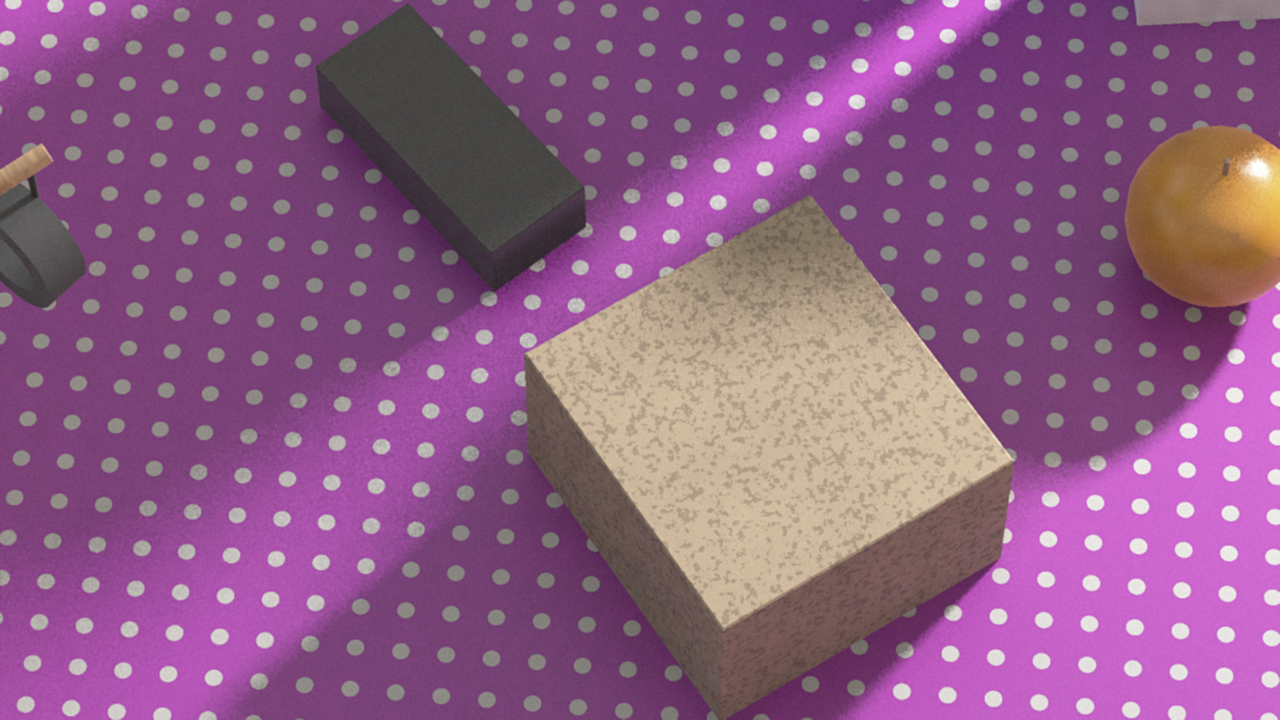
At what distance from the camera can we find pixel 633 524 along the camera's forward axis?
193.4 centimetres

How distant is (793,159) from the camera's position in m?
2.10

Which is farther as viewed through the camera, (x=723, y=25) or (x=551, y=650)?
(x=723, y=25)

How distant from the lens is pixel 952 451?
1.93m

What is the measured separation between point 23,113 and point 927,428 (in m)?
0.43

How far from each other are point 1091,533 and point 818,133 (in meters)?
0.22

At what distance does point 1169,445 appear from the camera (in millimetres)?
2028

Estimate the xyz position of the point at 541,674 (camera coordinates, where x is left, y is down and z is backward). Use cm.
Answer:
(3.9, 12.6, -197.9)

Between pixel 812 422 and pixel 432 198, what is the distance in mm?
215

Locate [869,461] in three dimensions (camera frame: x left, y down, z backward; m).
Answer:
(-0.090, 0.040, -1.929)

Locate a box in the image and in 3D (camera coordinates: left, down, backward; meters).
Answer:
(766,456), at (-0.049, 0.038, -1.930)

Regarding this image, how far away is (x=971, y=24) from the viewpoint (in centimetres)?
212.7

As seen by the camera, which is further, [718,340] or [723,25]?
[723,25]

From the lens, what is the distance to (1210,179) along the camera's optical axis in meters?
2.01

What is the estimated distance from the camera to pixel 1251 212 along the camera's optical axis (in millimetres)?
2006

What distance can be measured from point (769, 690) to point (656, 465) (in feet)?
0.36

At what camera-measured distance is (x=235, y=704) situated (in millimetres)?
1973
